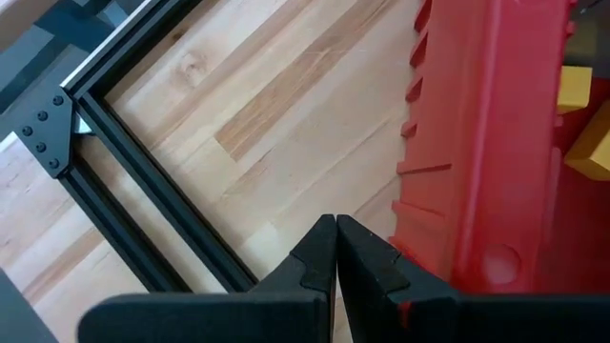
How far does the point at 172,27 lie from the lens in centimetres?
27.5

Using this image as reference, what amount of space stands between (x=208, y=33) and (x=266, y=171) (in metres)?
0.133

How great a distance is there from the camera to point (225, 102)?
0.894 ft

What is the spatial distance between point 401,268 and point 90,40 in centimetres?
33.5

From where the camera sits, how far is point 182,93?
0.902ft

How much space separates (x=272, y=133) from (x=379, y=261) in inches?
8.37

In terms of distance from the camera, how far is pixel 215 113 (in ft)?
0.897

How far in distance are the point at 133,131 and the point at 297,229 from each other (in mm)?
173

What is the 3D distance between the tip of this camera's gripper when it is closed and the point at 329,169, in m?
0.160

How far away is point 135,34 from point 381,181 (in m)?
0.254

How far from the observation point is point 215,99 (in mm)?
273

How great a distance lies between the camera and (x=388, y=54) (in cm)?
26.2

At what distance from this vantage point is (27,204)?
27.8cm

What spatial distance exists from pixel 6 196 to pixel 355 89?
329 mm

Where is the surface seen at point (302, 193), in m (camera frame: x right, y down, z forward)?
(-0.004, 0.017, 0.269)

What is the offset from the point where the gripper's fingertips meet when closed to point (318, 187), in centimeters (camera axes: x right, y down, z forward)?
(-0.1, -0.8, 15.9)

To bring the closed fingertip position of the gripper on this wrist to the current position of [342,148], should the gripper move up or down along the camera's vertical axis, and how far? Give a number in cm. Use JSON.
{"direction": "up", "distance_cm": 4.2}

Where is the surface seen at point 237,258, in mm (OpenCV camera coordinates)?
(-61, 74, 270)

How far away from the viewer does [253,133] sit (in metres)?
0.271

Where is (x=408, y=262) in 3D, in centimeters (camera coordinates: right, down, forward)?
(2.3, 2.0, 7.0)

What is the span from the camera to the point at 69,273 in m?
0.280

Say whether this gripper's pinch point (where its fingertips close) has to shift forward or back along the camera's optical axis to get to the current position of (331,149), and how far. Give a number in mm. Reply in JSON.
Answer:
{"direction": "forward", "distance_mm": 157}
